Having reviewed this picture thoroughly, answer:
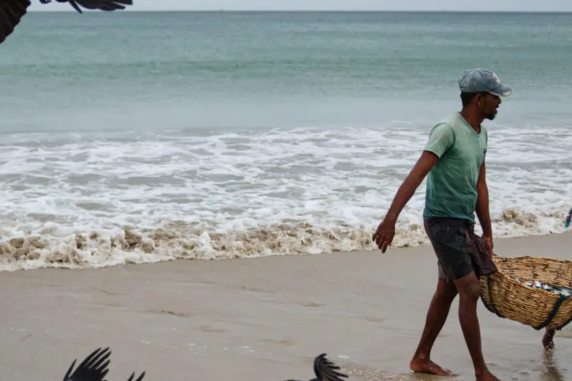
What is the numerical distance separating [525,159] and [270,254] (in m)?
5.95

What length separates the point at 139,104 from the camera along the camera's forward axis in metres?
20.1

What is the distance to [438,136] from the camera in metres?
5.12

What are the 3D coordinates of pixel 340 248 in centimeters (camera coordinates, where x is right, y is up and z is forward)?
(46, -49, 853)

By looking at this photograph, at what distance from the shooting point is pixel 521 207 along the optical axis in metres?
10.1

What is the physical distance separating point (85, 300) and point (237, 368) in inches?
69.6

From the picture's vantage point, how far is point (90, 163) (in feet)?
39.7

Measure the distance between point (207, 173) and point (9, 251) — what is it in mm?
3859

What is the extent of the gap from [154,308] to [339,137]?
28.5 ft

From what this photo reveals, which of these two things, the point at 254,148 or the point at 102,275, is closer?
the point at 102,275

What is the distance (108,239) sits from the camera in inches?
327

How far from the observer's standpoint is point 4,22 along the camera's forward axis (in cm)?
301

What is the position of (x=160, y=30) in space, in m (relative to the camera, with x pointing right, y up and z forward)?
(-8.40, 10.68, 66.69)

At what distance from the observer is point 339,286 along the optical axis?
729 cm

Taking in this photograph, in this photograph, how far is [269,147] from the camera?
45.2 ft

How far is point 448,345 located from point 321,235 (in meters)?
2.86

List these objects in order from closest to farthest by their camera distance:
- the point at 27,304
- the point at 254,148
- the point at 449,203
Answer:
the point at 449,203 → the point at 27,304 → the point at 254,148

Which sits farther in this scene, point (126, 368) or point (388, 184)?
point (388, 184)

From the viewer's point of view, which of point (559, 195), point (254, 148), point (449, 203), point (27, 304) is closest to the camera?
point (449, 203)

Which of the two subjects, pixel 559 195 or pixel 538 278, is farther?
pixel 559 195

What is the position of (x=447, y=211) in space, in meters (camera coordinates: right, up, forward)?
(0.82, -0.11, 5.22)

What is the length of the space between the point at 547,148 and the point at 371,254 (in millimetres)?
6745

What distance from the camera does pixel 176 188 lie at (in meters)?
10.6
